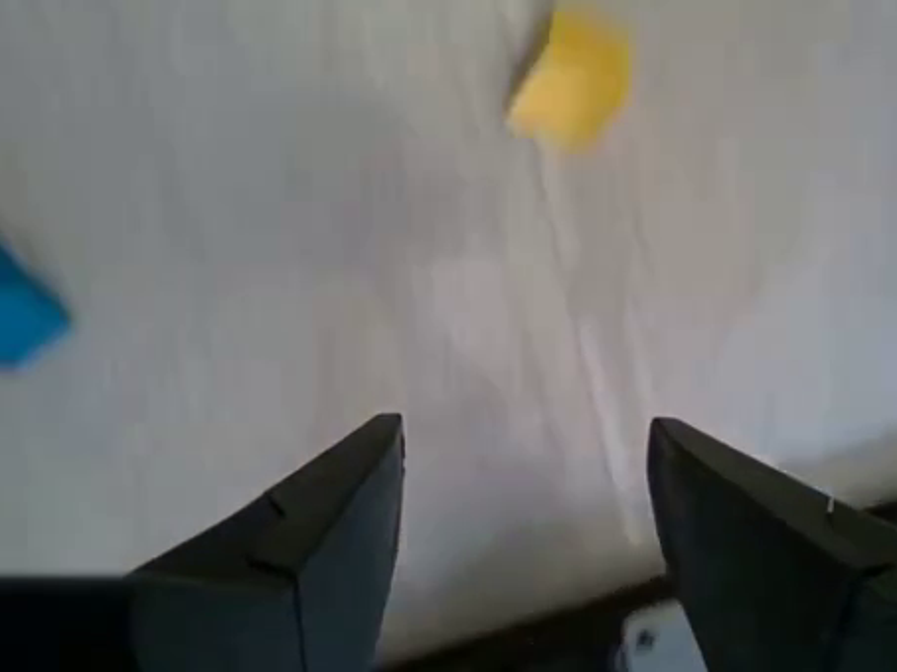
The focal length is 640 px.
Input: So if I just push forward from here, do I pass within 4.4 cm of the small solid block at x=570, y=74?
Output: No.
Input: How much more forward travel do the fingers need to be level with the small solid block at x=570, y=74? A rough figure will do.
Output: 12 cm.
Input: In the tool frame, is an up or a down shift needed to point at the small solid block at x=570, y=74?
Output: Up.
